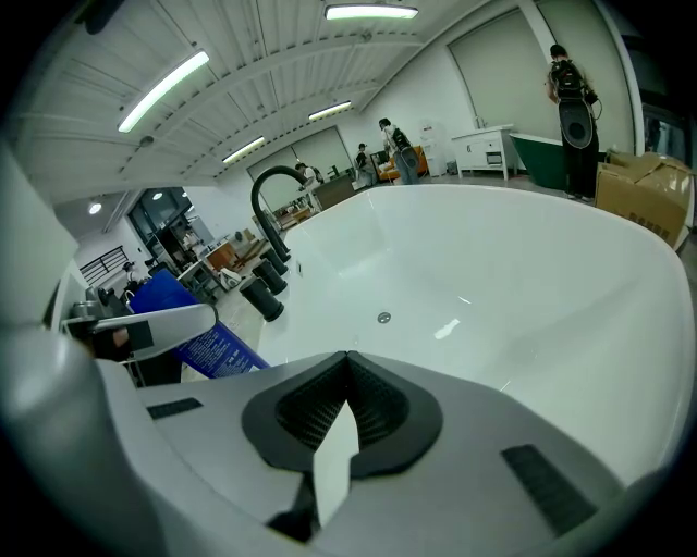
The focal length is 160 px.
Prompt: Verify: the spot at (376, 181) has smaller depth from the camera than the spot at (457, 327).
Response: no

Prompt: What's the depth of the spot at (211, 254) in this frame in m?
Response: 3.01 metres

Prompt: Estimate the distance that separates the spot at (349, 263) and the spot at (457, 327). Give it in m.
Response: 0.87 metres

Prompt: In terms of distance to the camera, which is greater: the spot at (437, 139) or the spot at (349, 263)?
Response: the spot at (437, 139)

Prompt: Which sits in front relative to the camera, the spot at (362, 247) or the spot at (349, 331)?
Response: the spot at (349, 331)

